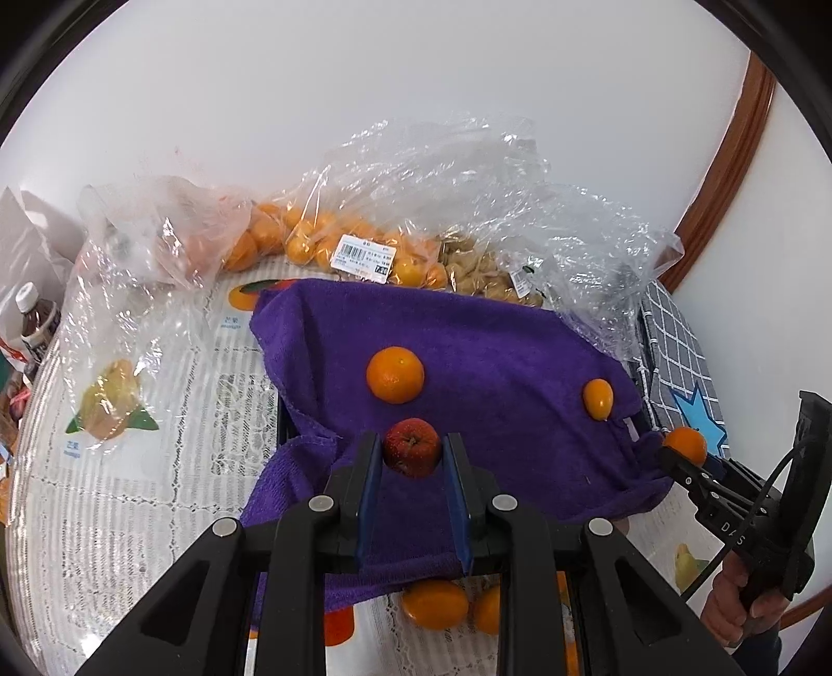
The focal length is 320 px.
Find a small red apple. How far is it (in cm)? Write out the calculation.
Position in the image: (411, 442)
Edge pixels: (400, 472), (425, 421)
Span in pixels = √((425 - 400)² + (472 - 421)²) = 57 px
Physical span ≈ 2.3 cm
Depth = focal length · physical span / span in pixels = 320 · 2.3 / 57 = 12.9 cm
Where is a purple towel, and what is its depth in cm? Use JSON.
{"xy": [507, 374], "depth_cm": 27.7}
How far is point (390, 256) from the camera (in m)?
0.296
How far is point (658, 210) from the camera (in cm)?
42.9
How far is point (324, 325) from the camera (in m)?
0.238
